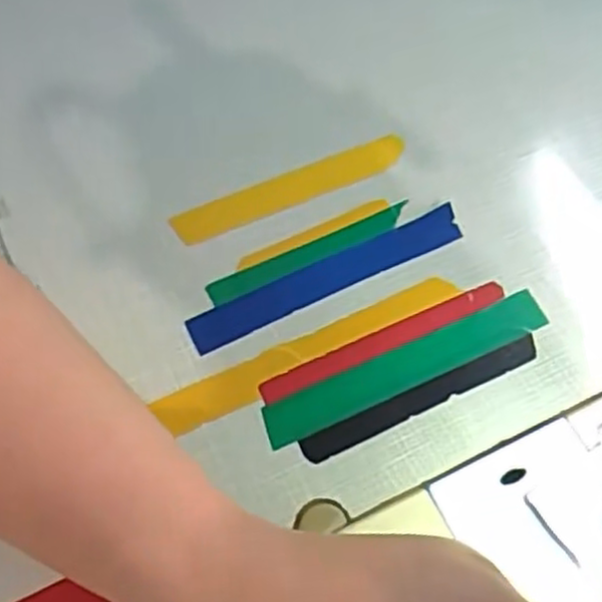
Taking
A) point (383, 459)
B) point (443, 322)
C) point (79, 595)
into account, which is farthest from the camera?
point (443, 322)

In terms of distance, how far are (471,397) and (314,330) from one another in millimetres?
66

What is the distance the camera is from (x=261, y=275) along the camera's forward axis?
0.313 meters

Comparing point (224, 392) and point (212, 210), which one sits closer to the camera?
point (224, 392)

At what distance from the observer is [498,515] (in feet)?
0.906

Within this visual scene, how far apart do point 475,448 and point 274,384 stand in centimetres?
7.9

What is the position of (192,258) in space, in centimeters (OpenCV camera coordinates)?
(-4.5, -1.8, 31.4)

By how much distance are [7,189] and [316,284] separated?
0.466 ft

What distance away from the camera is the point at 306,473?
27.7 centimetres

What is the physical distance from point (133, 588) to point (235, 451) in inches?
3.05

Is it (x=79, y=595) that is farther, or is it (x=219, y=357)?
(x=219, y=357)

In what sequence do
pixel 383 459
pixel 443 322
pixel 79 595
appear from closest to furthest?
pixel 79 595 < pixel 383 459 < pixel 443 322

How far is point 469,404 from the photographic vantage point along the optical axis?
0.294 m

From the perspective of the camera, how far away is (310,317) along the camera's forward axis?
1.001ft

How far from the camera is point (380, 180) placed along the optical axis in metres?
0.334

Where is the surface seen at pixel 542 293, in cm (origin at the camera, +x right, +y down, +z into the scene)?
(10.0, -0.3, 31.6)

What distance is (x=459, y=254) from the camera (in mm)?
322

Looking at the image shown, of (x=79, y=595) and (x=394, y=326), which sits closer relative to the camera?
(x=79, y=595)

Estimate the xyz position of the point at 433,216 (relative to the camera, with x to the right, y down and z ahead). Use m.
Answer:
(0.057, -0.037, 0.330)

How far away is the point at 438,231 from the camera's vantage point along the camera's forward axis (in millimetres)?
327

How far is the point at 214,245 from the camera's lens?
1.036ft

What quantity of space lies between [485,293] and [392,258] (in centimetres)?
4.1

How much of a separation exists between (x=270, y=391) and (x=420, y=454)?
0.061 meters
